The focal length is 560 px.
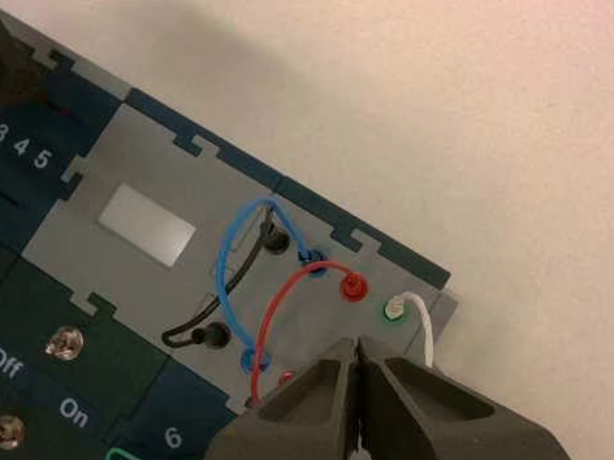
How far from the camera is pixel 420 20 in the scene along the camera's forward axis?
1.295ft

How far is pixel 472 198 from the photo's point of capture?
36.6 centimetres

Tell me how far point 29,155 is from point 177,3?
0.17 meters

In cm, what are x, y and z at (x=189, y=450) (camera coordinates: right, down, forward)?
(-5.8, 10.9, 26.8)

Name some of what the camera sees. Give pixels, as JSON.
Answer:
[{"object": "wires", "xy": [277, 298]}]

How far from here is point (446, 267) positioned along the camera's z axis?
1.174ft

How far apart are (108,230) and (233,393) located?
0.11 metres

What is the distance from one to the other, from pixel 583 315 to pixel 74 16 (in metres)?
0.42

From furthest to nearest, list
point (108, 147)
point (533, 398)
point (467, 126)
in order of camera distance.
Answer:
point (467, 126), point (533, 398), point (108, 147)

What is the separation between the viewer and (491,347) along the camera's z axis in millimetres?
345

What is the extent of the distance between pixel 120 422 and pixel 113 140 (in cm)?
14.8

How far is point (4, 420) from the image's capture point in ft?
0.92

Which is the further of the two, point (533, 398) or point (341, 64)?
point (341, 64)

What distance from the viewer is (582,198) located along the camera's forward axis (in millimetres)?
358

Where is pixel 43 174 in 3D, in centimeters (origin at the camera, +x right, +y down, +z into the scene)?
(-14.2, -3.0, 30.5)

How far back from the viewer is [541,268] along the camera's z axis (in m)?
0.35

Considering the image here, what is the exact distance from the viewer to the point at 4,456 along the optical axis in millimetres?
278

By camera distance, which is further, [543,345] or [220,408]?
[543,345]
